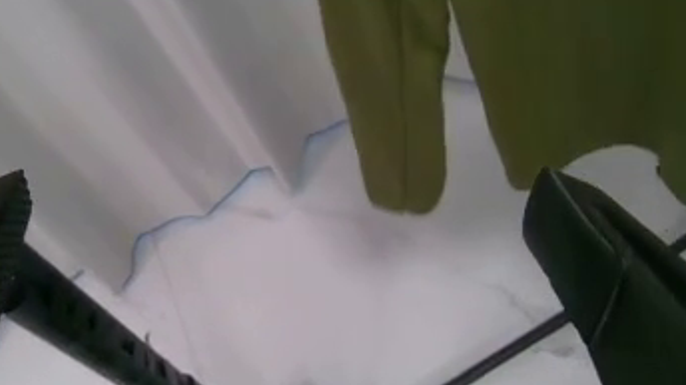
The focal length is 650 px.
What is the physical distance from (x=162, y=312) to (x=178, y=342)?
81mm

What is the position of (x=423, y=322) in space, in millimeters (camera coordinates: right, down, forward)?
(127, 212, 1095)

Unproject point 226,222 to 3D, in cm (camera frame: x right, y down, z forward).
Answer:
(-24.1, 6.2, 132.1)

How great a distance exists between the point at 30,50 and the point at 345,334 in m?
0.691

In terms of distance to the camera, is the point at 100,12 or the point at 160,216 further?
the point at 160,216

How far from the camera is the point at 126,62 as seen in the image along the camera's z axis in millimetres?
1027

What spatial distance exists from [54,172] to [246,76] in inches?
15.16

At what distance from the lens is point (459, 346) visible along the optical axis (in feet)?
3.472

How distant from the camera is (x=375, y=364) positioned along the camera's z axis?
3.528 ft

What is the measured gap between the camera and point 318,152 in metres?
1.359

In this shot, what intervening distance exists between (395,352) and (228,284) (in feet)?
1.160

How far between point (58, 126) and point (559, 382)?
2.919 ft

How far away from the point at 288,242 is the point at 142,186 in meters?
0.307

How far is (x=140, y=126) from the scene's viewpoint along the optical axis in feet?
3.677

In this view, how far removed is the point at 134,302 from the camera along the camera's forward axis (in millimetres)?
1270

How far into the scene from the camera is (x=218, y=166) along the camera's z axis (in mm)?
1289

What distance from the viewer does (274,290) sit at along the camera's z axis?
1203 mm

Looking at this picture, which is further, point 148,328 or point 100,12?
point 148,328

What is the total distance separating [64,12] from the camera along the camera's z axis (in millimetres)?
917

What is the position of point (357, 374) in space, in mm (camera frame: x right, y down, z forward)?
(21, 297, 1074)

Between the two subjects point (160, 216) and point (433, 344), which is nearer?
point (433, 344)
